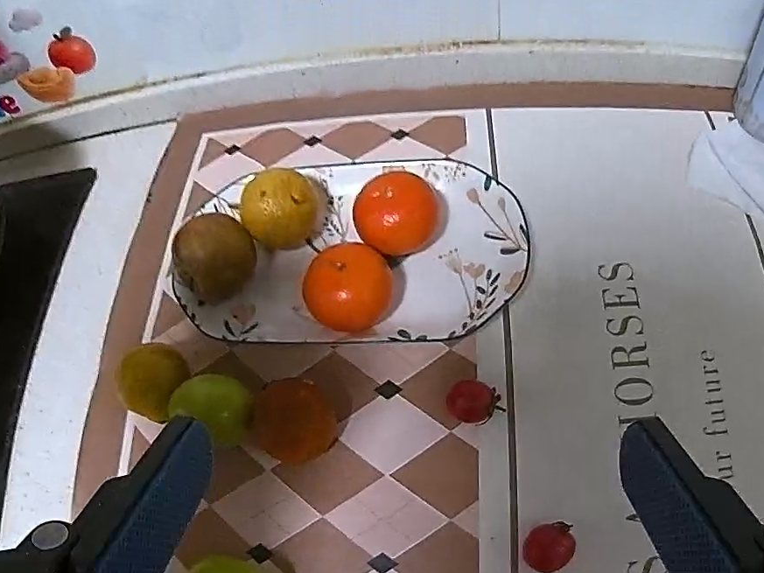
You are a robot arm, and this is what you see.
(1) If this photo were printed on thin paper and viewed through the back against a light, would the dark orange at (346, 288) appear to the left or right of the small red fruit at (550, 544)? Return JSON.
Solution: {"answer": "right"}
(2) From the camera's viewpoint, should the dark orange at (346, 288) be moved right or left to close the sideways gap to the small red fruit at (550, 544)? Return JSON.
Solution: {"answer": "right"}
